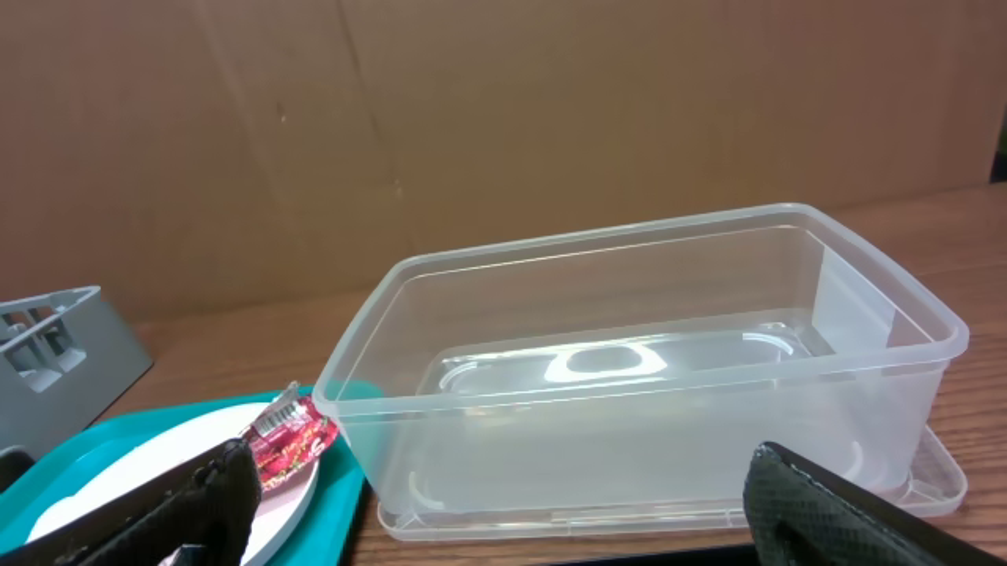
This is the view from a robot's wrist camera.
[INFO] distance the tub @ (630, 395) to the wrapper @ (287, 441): 24.5 cm
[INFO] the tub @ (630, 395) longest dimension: 30.3 cm
